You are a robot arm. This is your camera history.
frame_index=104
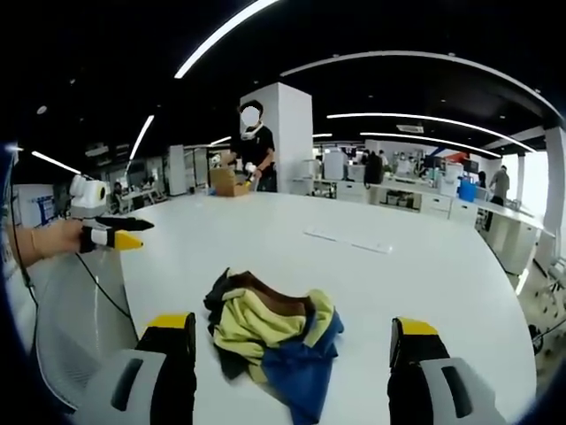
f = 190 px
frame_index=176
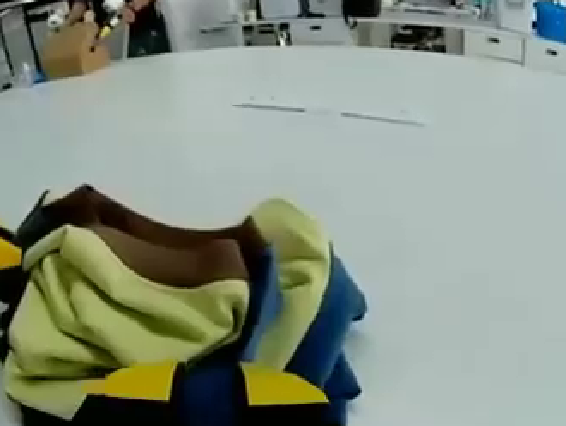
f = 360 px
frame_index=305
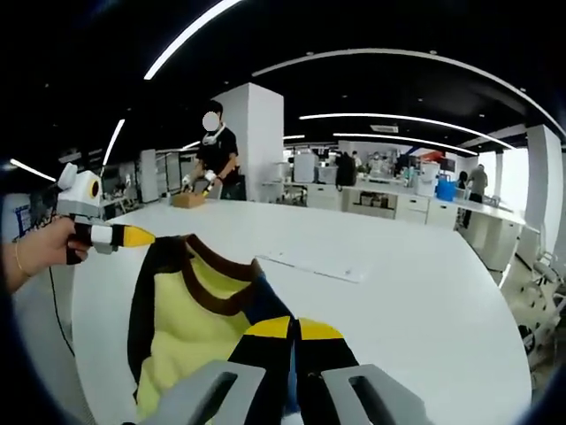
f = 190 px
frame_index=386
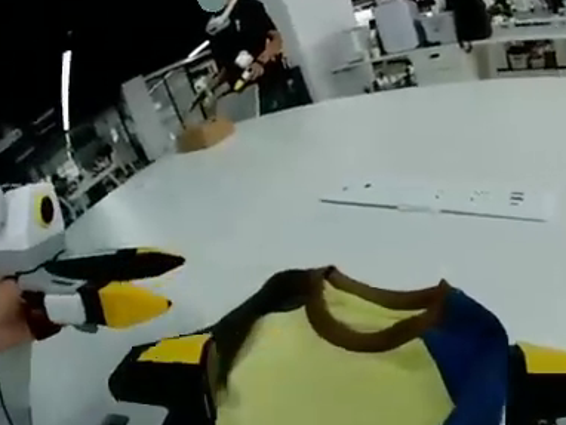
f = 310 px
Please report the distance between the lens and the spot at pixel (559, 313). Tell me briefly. 0.14 meters.
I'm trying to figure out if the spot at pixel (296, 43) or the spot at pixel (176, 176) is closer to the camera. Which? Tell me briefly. Should be the spot at pixel (176, 176).
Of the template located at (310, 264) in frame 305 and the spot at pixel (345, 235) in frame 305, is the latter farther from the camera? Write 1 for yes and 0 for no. 1
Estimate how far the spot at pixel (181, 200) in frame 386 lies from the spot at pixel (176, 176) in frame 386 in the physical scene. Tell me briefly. Around 0.31 meters.
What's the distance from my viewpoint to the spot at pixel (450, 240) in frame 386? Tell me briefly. Roughly 0.26 meters.
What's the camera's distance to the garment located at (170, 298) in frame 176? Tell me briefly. Its depth is about 0.14 meters.
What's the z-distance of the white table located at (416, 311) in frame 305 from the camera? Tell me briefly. Close to 0.28 meters.
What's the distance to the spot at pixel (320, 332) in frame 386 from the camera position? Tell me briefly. Somewhere near 0.23 meters.
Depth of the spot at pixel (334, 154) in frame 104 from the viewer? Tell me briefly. Looks like 2.44 meters.
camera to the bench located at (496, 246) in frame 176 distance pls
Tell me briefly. I'd say 0.23 meters.
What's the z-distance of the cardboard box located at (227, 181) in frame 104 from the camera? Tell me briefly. Somewhere near 1.37 meters.
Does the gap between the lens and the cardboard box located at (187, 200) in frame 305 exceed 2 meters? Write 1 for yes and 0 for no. 0
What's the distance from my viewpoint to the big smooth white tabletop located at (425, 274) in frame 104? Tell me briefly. Approximately 0.36 meters.
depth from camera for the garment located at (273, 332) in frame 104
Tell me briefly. The garment located at (273, 332) in frame 104 sits about 0.21 meters away.
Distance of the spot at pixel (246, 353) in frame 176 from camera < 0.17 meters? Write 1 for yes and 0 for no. 1
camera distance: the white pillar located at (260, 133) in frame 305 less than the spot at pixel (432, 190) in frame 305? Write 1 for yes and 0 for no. 0
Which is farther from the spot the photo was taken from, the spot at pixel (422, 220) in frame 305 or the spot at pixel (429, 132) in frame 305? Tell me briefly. It would be the spot at pixel (429, 132) in frame 305.
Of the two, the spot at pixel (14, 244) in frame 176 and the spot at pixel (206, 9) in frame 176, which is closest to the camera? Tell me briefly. The spot at pixel (14, 244) in frame 176 is nearer.
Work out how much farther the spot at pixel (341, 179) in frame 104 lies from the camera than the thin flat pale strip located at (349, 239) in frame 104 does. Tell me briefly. My estimate is 1.91 meters.
